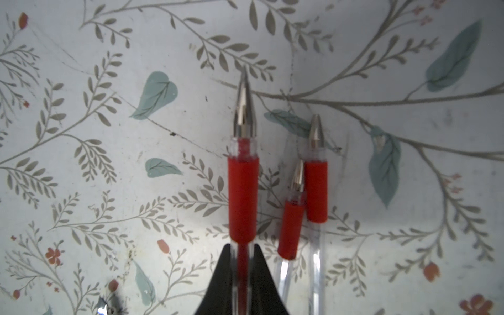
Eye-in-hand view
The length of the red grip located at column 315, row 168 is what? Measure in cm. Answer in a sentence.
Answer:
The estimate for the length of the red grip located at column 315, row 168 is 3.0cm.
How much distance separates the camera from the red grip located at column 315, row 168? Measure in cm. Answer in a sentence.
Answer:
Seen from the camera, the red grip located at column 315, row 168 lies at a depth of 8.8cm.
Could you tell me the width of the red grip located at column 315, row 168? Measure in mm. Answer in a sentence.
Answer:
The width across the red grip located at column 315, row 168 works out to 10mm.
